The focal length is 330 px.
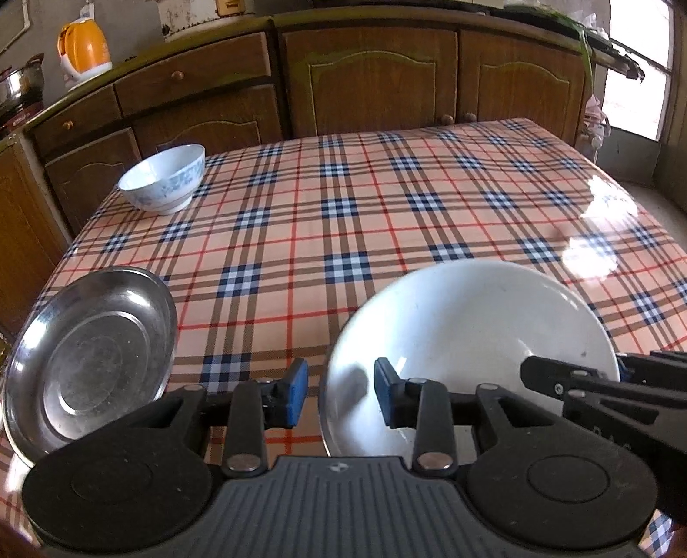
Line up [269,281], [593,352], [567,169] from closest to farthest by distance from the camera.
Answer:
[593,352], [269,281], [567,169]

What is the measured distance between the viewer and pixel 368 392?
0.512 feet

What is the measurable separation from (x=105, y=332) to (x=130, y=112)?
605 mm

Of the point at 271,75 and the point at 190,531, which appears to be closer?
the point at 190,531

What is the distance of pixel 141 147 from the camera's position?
2.125ft

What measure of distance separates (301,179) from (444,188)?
0.186 meters

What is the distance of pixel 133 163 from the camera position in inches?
26.05

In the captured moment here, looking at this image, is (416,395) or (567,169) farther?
(567,169)

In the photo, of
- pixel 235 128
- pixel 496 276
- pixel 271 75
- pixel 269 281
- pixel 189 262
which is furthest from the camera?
pixel 235 128

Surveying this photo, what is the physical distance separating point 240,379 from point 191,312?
88 mm

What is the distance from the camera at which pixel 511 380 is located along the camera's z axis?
16.2 centimetres

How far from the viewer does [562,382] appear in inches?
4.63

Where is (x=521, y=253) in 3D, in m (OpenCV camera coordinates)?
(0.178, -0.027, 0.290)

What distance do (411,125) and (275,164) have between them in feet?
1.217

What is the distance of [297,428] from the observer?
0.190 meters

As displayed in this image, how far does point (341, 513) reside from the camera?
46 millimetres

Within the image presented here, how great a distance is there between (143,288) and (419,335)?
24.4 cm

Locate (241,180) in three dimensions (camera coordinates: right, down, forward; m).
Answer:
(-0.148, -0.144, 0.439)

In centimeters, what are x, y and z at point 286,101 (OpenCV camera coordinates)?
(-12.7, -40.0, 64.7)

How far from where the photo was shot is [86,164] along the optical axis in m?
0.636

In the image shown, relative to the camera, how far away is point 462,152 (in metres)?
0.458

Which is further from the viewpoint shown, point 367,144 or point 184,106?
point 184,106

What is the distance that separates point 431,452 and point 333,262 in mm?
243
